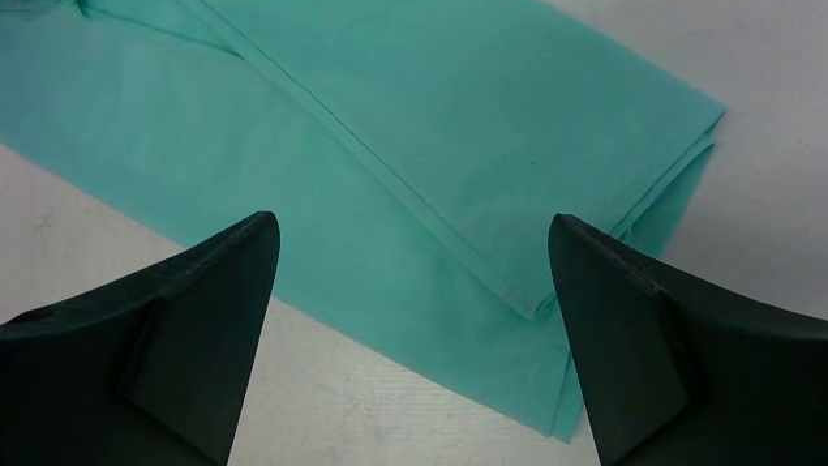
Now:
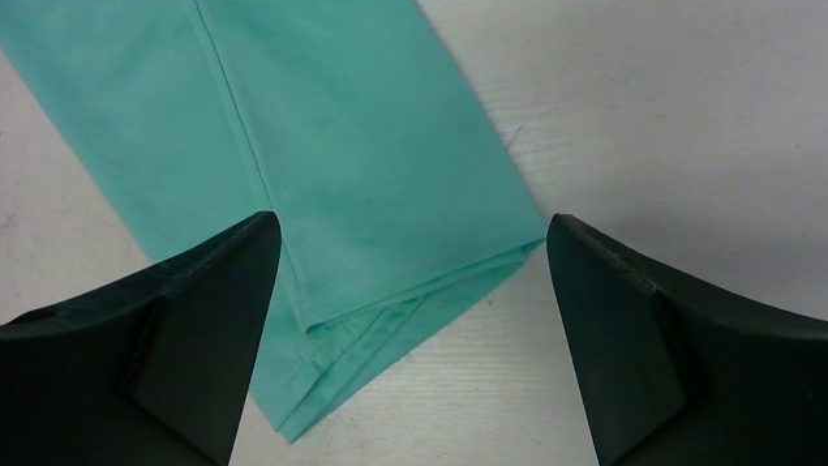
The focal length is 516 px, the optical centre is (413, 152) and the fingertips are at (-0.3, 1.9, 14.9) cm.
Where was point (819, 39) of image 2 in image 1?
[819, 37]
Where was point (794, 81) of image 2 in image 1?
[795, 78]
